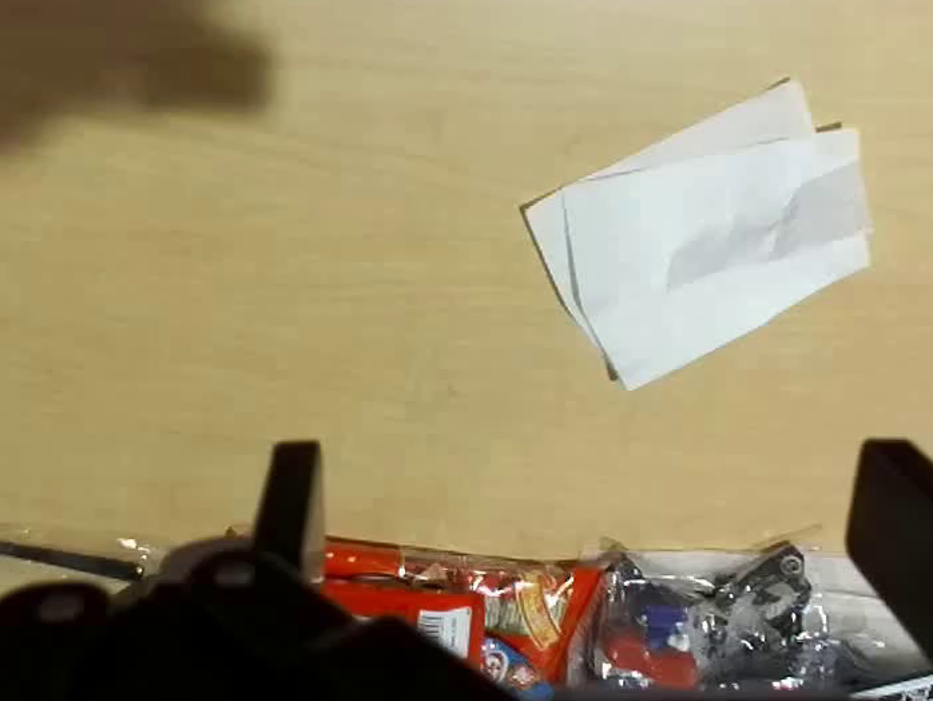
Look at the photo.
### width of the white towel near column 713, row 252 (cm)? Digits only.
16.9

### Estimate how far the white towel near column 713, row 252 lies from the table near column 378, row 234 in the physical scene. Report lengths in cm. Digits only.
18.1

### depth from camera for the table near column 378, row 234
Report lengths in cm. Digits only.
51.1

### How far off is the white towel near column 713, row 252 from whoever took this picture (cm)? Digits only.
53.1

